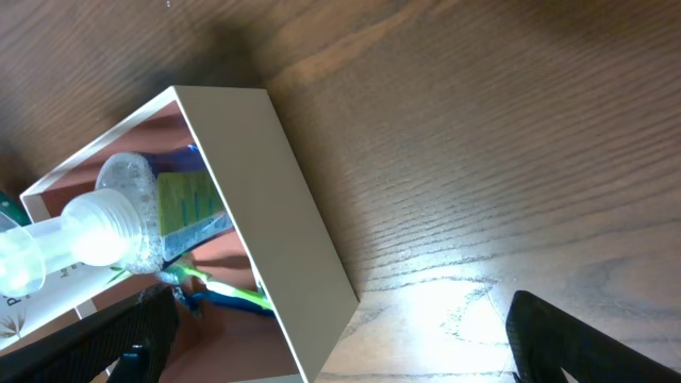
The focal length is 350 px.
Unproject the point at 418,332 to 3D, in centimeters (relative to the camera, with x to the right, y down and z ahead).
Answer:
(6.3, 11.1, 26.8)

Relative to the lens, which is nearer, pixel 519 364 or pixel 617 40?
pixel 519 364

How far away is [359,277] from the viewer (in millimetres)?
277

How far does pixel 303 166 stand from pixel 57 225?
156mm

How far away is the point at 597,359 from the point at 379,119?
19.7cm

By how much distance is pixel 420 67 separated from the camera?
0.734 ft

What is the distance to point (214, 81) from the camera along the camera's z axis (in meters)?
0.285

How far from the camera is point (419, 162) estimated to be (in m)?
0.238

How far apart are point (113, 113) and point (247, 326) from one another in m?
0.246

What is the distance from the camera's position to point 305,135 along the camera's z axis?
0.266 metres

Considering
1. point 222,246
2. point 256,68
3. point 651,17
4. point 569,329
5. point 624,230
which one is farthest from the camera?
point 222,246

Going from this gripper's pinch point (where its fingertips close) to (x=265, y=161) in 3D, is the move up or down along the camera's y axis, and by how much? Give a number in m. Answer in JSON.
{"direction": "up", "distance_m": 0.054}

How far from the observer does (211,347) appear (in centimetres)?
33.5

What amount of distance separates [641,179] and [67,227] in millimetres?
311

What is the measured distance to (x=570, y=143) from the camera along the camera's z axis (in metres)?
0.202

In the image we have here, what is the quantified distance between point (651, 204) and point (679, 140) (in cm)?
3.7

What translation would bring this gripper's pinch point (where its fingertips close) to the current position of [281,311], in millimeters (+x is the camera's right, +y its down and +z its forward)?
(-32, 35, 104)

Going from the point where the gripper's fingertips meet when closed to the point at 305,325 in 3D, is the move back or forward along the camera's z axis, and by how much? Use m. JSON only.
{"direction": "forward", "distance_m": 0.119}

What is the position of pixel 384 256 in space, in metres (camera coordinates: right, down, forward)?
(0.036, 0.051, 0.264)

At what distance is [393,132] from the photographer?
24.0cm

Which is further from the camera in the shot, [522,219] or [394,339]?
[394,339]

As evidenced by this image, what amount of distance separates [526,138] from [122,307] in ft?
0.720

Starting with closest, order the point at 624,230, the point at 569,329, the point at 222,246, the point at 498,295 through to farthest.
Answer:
the point at 569,329 < the point at 624,230 < the point at 498,295 < the point at 222,246

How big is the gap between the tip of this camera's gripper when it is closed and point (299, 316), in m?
0.126

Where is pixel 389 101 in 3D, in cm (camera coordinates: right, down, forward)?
(3.6, -6.0, 23.6)

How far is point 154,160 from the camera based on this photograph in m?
0.210

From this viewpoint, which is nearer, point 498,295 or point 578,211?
point 578,211
